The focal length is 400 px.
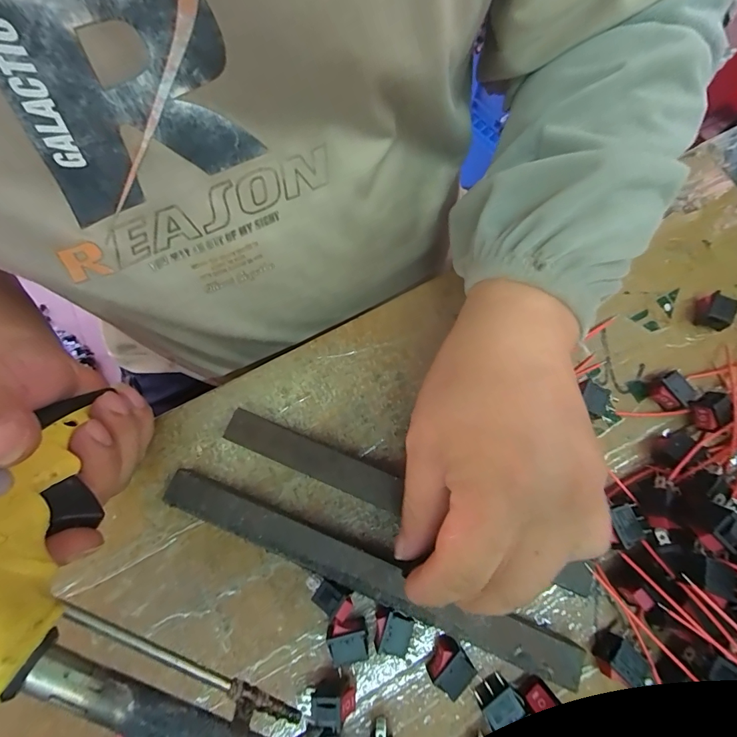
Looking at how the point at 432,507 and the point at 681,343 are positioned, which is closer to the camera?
the point at 432,507

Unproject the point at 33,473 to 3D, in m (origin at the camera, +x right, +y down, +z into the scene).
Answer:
(-0.140, 0.044, 0.166)

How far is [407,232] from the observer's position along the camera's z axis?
274 mm

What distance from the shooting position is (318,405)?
254 mm

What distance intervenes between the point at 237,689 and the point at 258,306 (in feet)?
0.64

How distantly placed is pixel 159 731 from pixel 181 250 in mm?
211

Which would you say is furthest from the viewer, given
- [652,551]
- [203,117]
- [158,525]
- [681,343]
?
[681,343]

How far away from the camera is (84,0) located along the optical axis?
0.462 feet

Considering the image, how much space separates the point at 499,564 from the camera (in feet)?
0.47

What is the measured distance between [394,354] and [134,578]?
20.2 centimetres

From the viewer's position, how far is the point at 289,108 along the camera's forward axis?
188mm

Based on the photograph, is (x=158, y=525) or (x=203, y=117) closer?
(x=203, y=117)

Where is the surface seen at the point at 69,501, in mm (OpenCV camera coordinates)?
(-131, 58, 174)

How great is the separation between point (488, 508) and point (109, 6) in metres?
0.23

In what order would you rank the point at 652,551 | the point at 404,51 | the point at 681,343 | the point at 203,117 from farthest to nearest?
the point at 681,343 > the point at 652,551 > the point at 203,117 > the point at 404,51

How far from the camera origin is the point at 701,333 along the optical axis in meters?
0.26

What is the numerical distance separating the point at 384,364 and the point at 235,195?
0.13m

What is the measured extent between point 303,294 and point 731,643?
283mm

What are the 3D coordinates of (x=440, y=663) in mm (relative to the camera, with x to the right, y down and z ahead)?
(37, 152, 204)

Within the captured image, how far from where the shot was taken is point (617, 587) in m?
0.21

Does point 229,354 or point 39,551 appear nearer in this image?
point 39,551

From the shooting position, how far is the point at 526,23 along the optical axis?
199 mm

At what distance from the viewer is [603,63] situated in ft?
0.63
